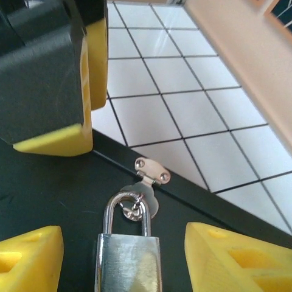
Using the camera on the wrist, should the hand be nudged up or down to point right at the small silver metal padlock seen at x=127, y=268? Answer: down
